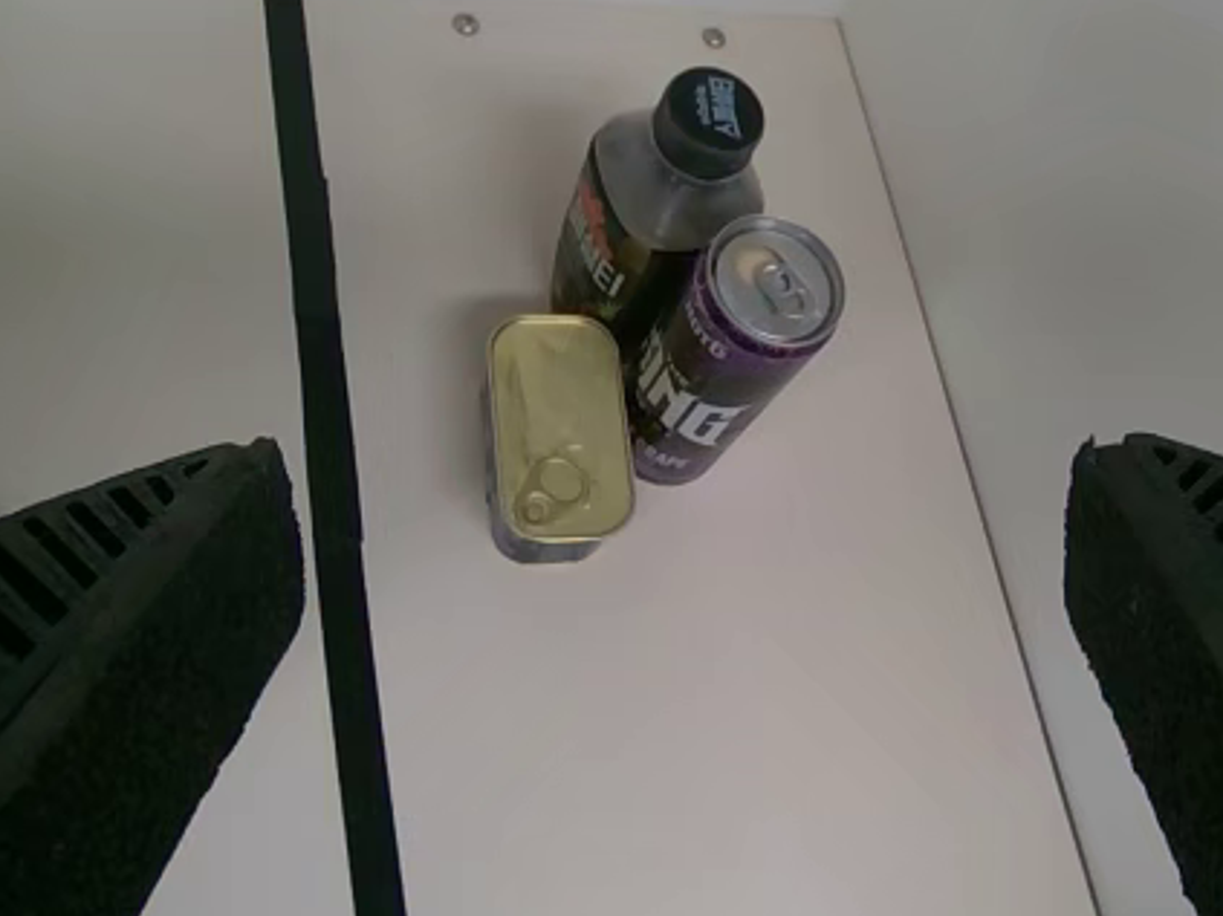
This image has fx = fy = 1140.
Input: How much is the width of the can at 758,304 (mm)? Answer in JSON.
Output: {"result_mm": 51}
Input: The bottle at 669,180 and the can at 758,304: distance (mm)? Answer in JSON.
Output: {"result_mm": 64}
Input: Camera distance of the bottle at 669,180 (mm)? Answer in JSON.
Output: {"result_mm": 432}
